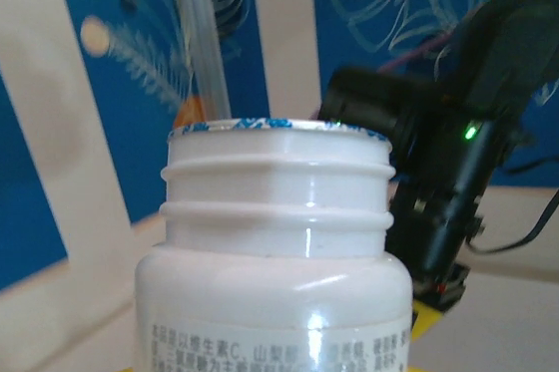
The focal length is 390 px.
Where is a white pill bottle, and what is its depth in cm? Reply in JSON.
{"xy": [276, 300], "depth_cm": 4.7}
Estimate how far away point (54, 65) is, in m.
0.565
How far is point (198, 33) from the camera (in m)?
0.773
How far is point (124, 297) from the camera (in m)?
0.700
